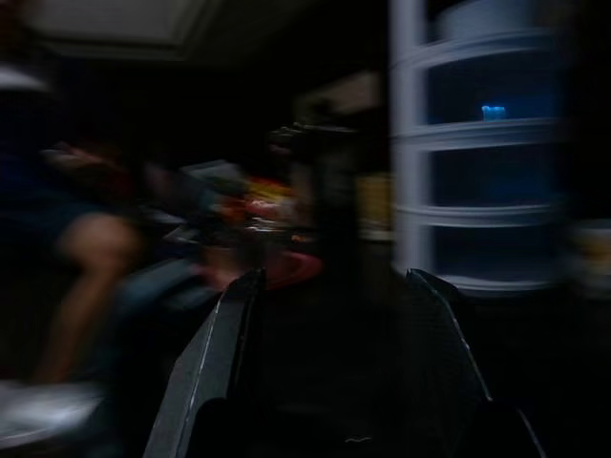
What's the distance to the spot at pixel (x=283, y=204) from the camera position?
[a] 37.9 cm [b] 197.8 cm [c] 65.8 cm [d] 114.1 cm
[d] 114.1 cm
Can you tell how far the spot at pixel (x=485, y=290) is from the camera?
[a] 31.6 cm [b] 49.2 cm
[b] 49.2 cm
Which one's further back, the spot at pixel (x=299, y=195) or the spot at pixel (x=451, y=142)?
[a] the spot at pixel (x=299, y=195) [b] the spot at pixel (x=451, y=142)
[a] the spot at pixel (x=299, y=195)
